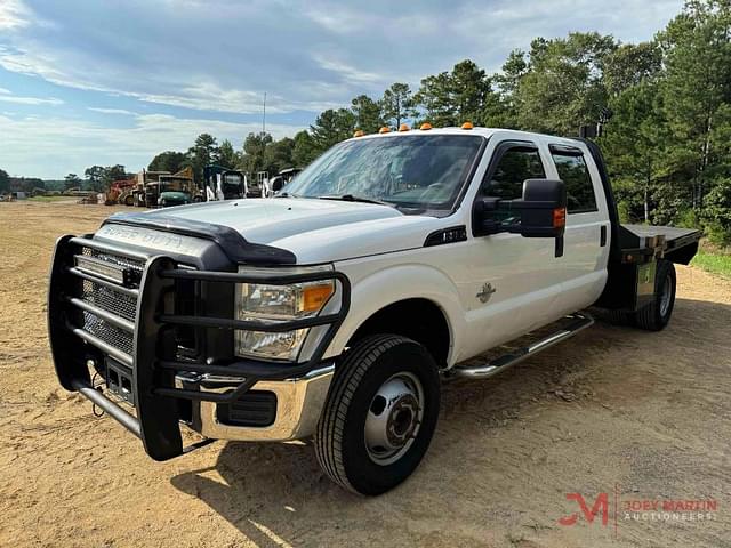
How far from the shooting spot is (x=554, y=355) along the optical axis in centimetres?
530

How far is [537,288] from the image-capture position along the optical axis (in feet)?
13.1

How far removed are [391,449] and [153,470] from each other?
135 centimetres

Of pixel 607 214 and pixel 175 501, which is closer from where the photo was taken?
pixel 175 501

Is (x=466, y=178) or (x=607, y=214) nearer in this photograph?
(x=466, y=178)

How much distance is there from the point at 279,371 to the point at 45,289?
7126 millimetres

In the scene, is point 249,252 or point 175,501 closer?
point 249,252

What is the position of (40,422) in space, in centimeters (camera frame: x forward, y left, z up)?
(368, 214, -98)

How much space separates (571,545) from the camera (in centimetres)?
252

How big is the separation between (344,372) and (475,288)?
114 centimetres

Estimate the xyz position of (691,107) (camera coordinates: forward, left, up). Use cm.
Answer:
(2267, -1321, 673)

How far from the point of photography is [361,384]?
2615 millimetres

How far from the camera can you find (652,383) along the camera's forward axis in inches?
180

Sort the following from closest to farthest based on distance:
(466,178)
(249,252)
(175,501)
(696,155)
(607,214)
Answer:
(249,252), (175,501), (466,178), (607,214), (696,155)

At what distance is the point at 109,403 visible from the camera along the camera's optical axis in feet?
9.14

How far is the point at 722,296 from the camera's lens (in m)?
8.34

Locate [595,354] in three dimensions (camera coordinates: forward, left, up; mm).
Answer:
(5332, -2193, -767)

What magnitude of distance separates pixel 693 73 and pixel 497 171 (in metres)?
24.0

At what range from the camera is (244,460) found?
10.7 ft

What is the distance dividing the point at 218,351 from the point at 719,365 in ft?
15.2

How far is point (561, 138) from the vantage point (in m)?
4.60

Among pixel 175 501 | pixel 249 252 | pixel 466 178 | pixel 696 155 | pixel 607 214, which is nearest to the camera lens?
pixel 249 252

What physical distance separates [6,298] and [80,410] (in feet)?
14.7
